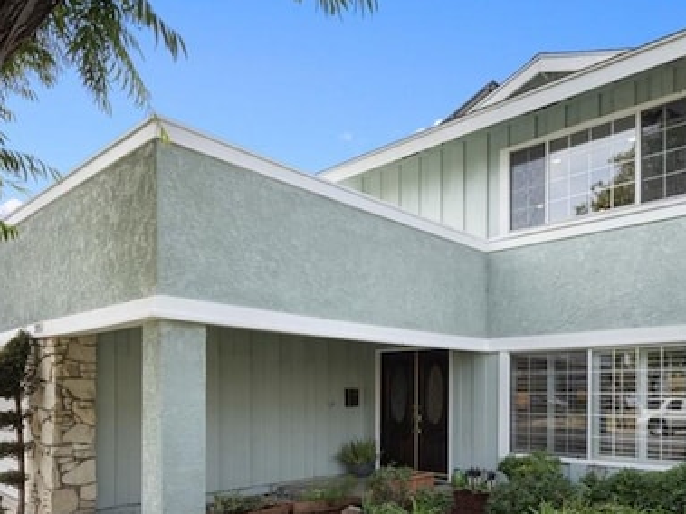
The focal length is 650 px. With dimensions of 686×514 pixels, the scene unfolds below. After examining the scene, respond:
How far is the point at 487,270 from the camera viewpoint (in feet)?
37.2

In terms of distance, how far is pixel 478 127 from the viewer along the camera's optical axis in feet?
35.6

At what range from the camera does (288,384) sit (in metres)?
11.4

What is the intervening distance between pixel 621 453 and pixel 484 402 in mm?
2494

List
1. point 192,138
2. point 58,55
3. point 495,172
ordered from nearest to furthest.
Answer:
1. point 58,55
2. point 192,138
3. point 495,172

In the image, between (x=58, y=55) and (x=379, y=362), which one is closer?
(x=58, y=55)

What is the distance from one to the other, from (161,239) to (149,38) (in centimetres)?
231

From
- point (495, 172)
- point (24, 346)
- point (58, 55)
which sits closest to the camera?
point (58, 55)

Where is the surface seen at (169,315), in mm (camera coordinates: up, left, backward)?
(-594, 1737, -6859)

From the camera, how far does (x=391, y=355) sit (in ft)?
41.1

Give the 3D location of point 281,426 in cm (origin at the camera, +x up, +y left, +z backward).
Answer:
(-285, 99, -1120)

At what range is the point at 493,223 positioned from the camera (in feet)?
37.3

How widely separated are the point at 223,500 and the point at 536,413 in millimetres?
5011

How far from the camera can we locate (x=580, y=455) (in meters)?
9.60

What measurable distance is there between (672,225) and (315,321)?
5251 millimetres

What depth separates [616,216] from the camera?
9.50 metres

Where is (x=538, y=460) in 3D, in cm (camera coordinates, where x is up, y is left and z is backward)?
(-305, -294, -952)

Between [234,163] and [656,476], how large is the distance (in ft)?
21.3

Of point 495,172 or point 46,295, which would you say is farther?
point 495,172

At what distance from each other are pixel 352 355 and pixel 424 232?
3356mm

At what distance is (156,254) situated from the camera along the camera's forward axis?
692 cm

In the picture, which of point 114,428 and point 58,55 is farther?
point 114,428

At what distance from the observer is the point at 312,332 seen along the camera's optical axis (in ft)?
27.4
